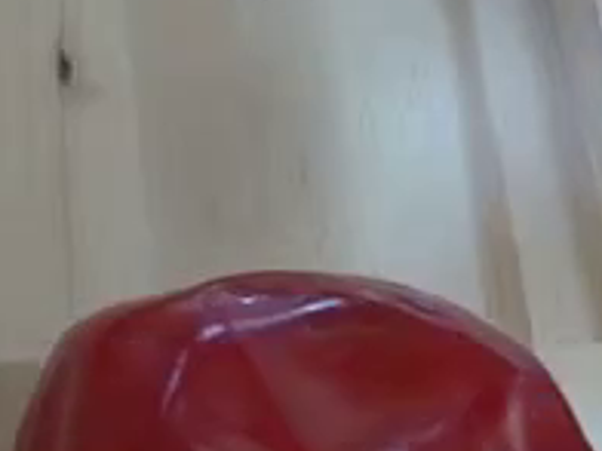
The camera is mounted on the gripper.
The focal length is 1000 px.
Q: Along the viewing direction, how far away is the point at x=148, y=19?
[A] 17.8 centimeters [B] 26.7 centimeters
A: [A]
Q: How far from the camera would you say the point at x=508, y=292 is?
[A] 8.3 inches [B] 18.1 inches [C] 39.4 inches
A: [A]
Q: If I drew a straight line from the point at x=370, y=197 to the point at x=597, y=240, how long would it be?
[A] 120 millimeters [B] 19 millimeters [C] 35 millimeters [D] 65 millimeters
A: [D]
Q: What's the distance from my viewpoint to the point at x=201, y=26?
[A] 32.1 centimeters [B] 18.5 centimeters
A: [B]
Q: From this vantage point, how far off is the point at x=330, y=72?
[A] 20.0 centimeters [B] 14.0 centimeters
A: [A]
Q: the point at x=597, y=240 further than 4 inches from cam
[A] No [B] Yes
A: [B]
